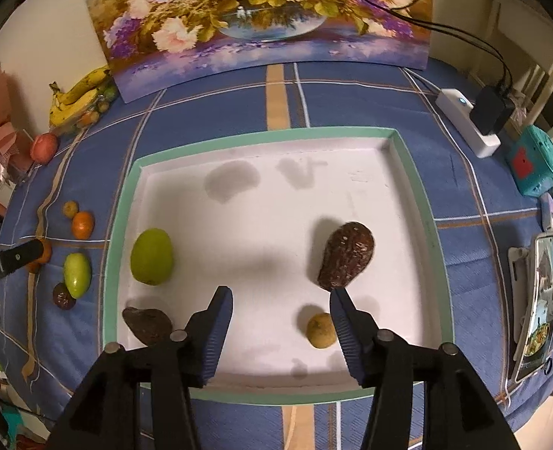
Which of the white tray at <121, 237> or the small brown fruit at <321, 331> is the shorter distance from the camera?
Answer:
small brown fruit
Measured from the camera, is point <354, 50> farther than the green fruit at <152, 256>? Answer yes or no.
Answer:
yes
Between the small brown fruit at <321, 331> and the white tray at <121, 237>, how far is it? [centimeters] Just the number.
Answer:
20.9
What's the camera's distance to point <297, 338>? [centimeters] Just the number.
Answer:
16.7
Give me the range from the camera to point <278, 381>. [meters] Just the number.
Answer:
0.154
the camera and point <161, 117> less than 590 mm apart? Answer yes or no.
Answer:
yes
